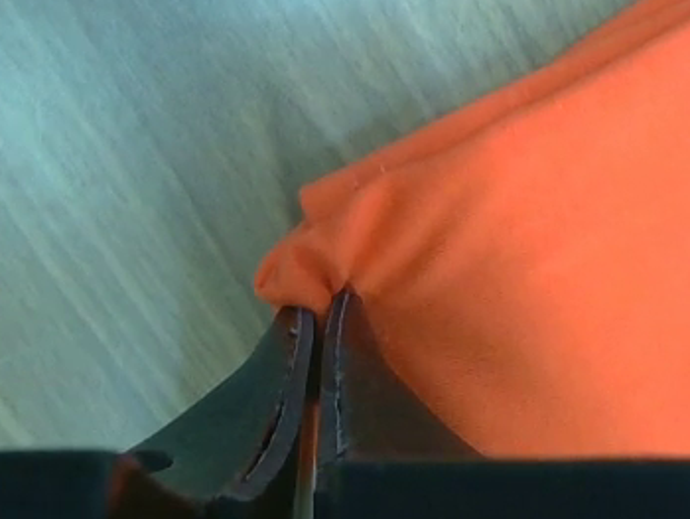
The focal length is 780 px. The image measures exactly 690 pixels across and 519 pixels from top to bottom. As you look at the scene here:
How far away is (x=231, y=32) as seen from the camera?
14.6cm

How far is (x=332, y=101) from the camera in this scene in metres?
0.151

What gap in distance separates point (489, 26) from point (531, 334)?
0.061m

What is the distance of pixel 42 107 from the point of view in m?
0.147

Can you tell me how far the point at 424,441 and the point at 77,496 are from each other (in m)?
0.053

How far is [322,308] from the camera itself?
0.459ft

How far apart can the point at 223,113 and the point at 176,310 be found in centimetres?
4.1

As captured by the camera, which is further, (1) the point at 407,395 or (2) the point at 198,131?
(2) the point at 198,131

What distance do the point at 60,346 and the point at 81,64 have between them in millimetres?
57

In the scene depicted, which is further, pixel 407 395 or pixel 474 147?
pixel 474 147

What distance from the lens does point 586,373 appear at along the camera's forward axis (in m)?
0.159

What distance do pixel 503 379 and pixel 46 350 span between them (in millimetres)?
92

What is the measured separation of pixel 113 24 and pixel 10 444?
0.290 feet

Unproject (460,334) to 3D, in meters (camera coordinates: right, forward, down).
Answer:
(0.023, 0.154, 0.015)

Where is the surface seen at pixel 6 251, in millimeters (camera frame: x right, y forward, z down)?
(-66, 153, -2)

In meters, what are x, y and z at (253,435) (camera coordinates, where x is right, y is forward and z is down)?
(-0.010, 0.084, 0.019)

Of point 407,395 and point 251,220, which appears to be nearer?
point 407,395

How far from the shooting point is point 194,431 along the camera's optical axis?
86 millimetres

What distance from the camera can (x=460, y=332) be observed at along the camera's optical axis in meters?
0.154

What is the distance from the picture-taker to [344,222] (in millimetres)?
147

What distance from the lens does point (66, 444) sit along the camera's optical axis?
16.5 centimetres
